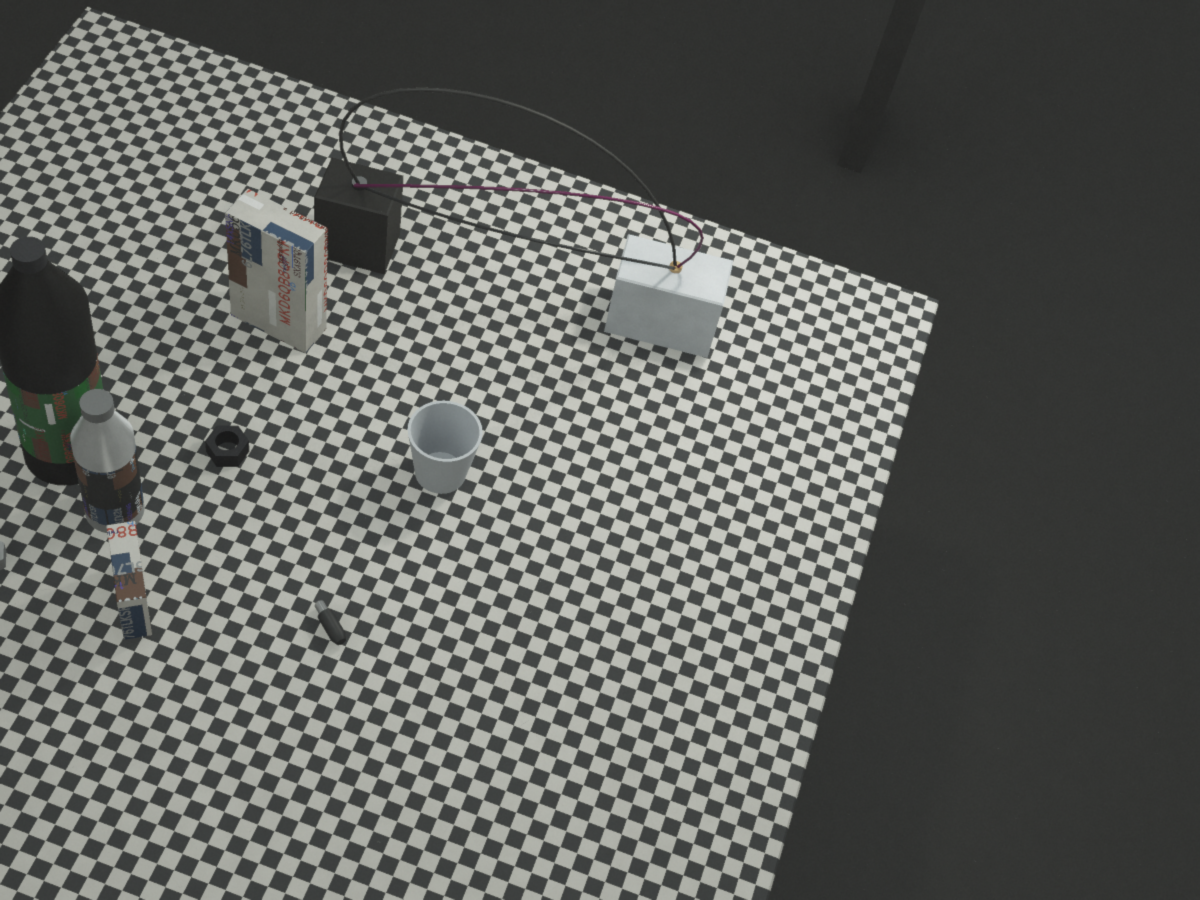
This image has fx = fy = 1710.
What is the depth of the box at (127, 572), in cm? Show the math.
Real size ≈ 11.0 cm
Endpoints: (120, 523), (137, 637)
Apparent size = √((137 - 120)² + (637 - 523)²) = 115 px
Depth = focal length · real size / apparent size = 1710 · 11.0 / 115 = 163.6 cm
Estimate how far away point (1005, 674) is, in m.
2.48
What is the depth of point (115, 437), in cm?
159.9
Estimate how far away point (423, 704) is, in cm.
164.7
